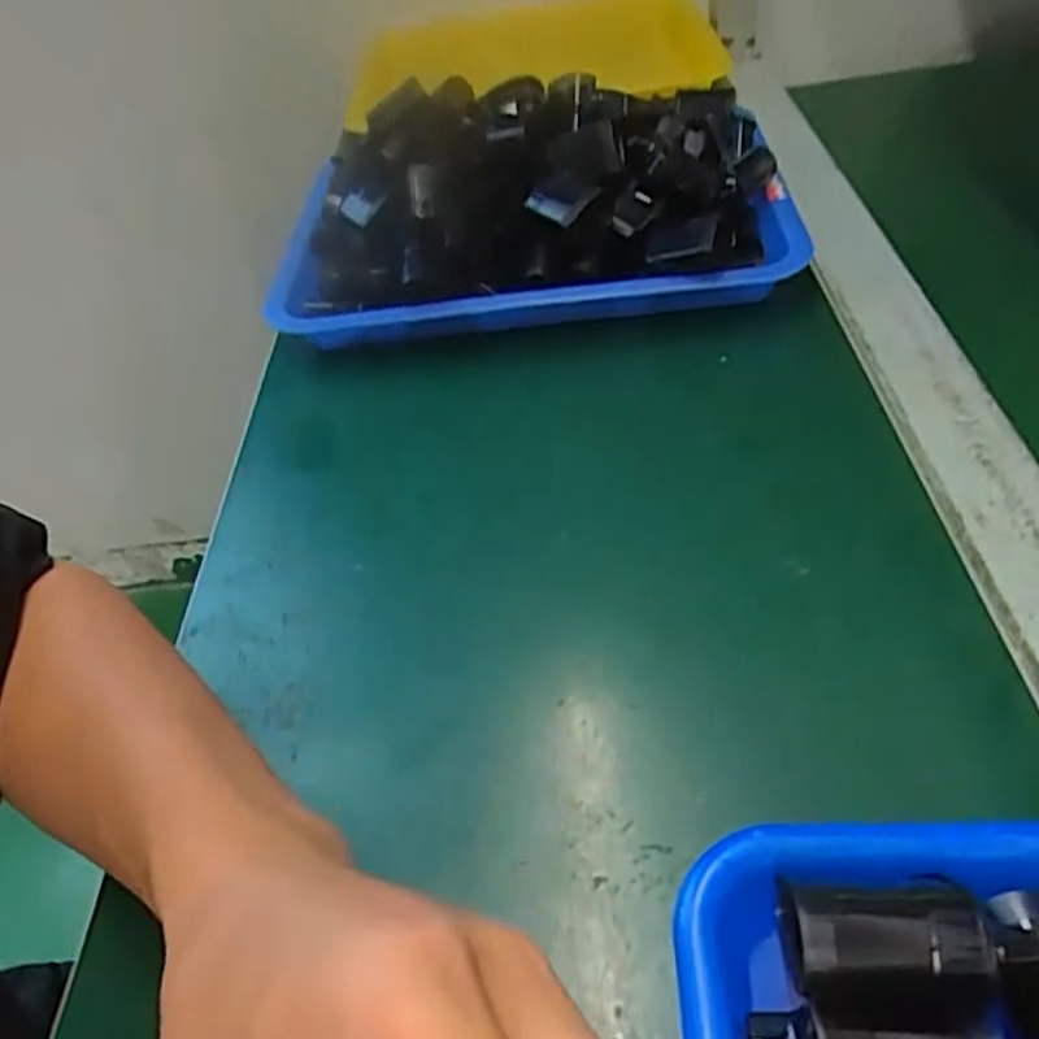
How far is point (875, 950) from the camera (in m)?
0.19
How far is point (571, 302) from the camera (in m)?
0.52
